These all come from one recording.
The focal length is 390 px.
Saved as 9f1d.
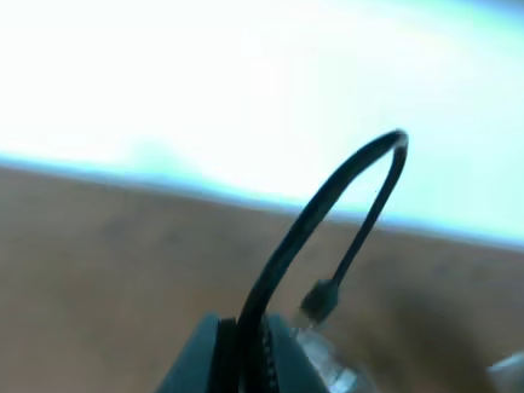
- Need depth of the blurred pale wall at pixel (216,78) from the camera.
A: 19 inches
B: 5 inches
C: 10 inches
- A
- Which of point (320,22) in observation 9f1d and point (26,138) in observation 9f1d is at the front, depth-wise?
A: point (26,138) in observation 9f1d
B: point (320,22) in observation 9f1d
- B
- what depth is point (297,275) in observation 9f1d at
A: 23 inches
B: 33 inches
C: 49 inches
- A
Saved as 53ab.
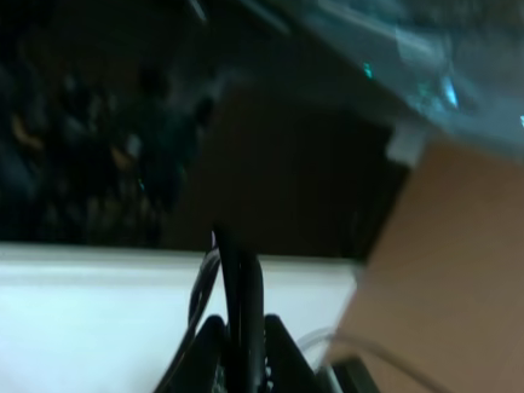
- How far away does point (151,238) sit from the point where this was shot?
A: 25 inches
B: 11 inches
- A
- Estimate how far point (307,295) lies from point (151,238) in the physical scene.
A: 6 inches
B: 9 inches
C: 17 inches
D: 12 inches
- C
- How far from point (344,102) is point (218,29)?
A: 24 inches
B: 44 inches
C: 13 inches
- C
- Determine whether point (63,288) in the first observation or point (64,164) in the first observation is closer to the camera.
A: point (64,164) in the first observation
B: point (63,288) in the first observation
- B
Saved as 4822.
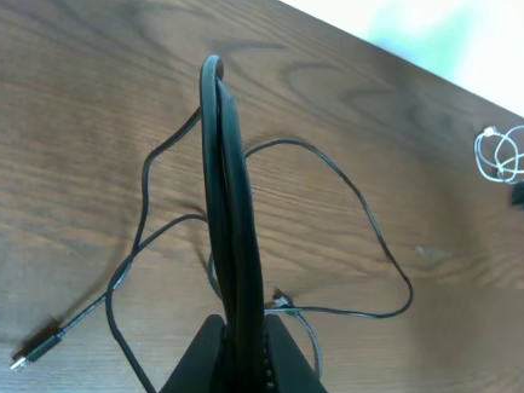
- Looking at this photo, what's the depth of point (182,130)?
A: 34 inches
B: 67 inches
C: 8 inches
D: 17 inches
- D
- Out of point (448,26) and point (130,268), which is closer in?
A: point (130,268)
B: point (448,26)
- A
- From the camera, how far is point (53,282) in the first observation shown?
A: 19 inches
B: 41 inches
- A
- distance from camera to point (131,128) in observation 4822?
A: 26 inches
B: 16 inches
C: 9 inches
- B
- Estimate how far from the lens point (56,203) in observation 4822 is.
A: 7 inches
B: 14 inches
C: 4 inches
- B
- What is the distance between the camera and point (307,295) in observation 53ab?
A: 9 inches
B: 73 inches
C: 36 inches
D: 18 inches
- C
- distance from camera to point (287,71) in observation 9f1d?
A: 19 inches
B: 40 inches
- A
